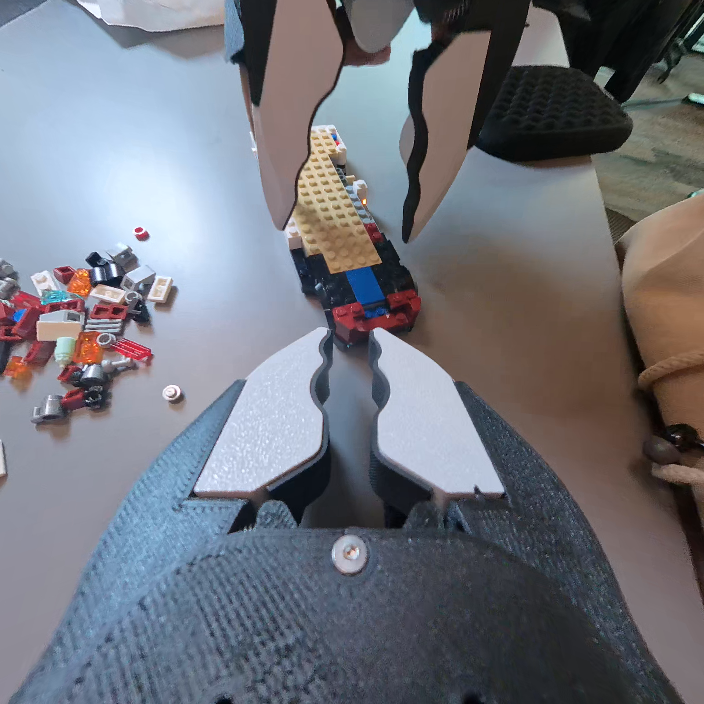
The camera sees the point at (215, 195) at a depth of 21 centimeters.
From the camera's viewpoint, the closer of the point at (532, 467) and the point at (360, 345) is the point at (532, 467).
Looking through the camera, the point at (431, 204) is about 16 centimeters away.
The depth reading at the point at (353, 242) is 18 centimeters.
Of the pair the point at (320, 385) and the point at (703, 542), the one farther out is the point at (703, 542).
